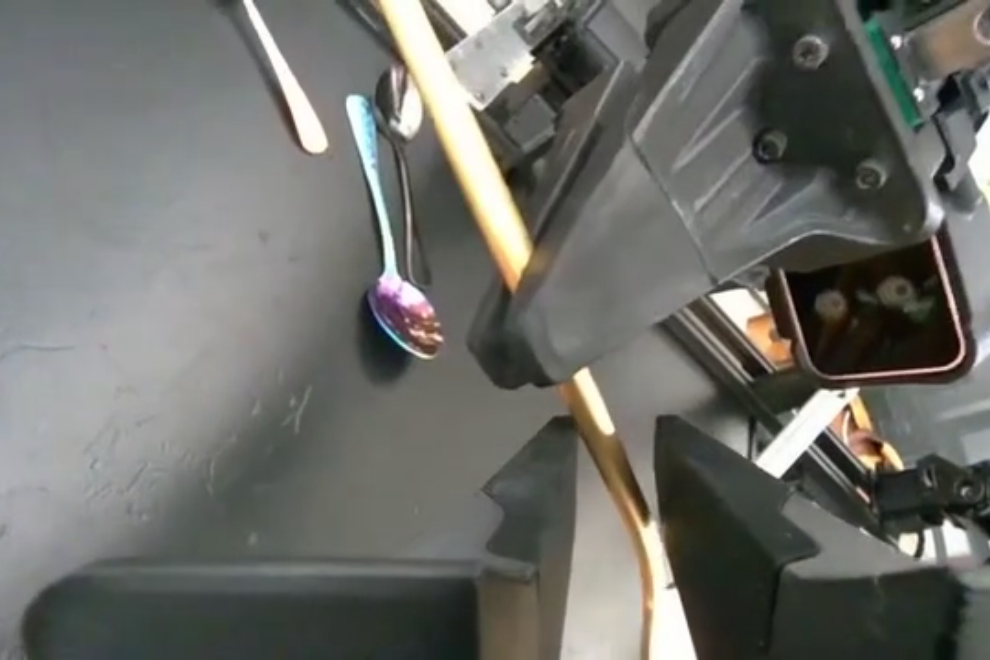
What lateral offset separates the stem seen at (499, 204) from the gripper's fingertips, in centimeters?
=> Estimate: 2.0 cm to the left.
